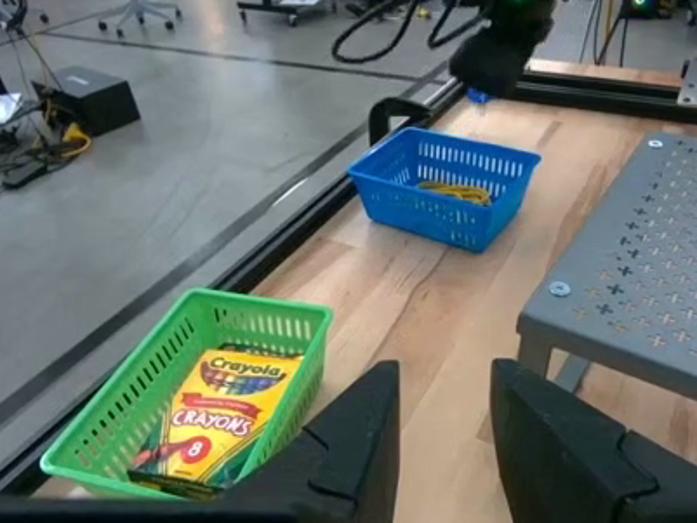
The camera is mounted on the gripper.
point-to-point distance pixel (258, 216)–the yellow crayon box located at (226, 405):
6 feet
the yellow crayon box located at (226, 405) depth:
1 foot
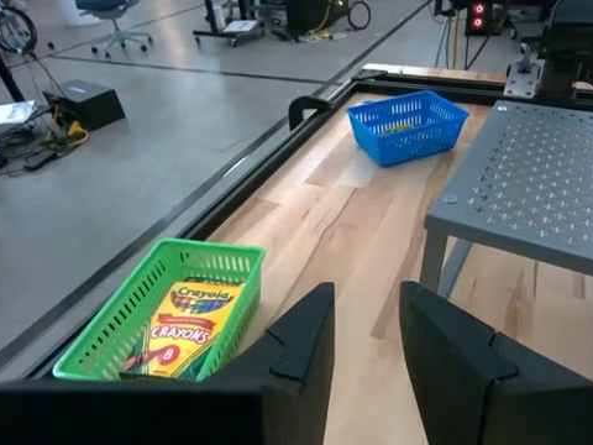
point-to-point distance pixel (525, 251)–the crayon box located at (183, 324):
1 foot
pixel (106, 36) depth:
16 feet
